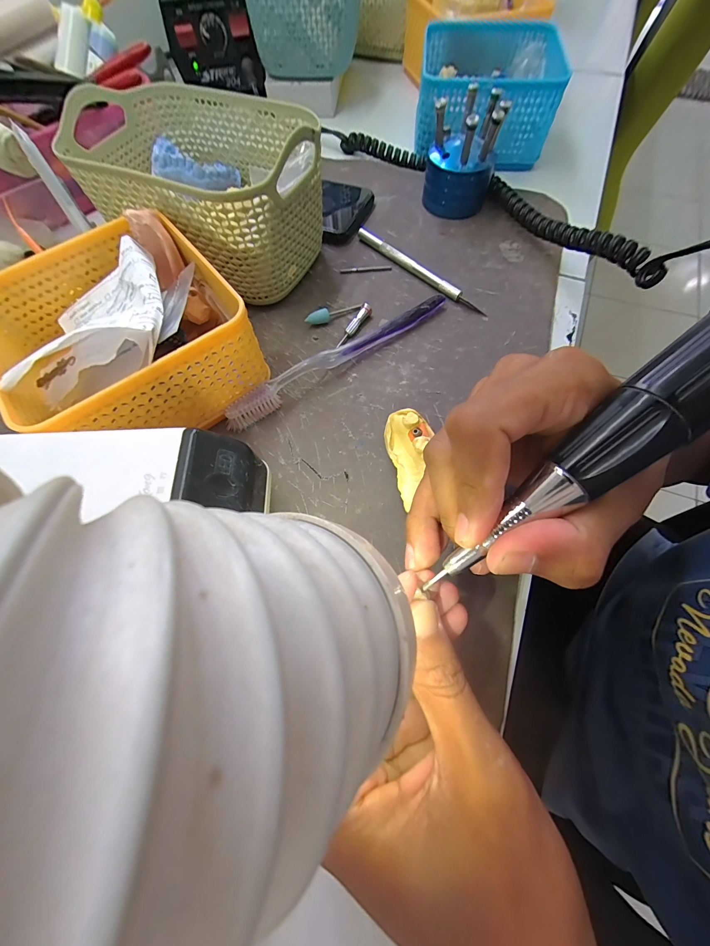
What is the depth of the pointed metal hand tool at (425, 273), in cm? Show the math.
Edges: (358, 232), (486, 316)
Physical span across the line of sight ~ 12.8 cm
Span in the image = sqrt((486 - 358)**2 + (316 - 232)**2) = 153 px
Focal length ~ 330 px
Depth = focal length * physical span / span in the image = 330 * 12.8 / 153 = 27.6 cm
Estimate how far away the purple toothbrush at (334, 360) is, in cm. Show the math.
Edges: (227, 422), (440, 295)
Physical span across the line of sight ~ 17.8 cm
Span in the image = sqrt((440 - 227)**2 + (422 - 295)**2) = 248 px
Depth = focal length * physical span / span in the image = 330 * 17.8 / 248 = 23.7 cm
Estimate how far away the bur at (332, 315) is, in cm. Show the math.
Edges: (308, 325), (362, 304)
Physical span across the line of sight ~ 4.5 cm
Span in the image = sqrt((362 - 308)**2 + (325 - 304)**2) = 58 px
Depth = focal length * physical span / span in the image = 330 * 4.5 / 58 = 25.6 cm
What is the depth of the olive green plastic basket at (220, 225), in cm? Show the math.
Edges: (52, 147), (320, 147)
Physical span across the line of sight ~ 20.6 cm
Span in the image = 320 - 52 = 268 px
Depth = focal length * physical span / span in the image = 330 * 20.6 / 268 = 25.4 cm
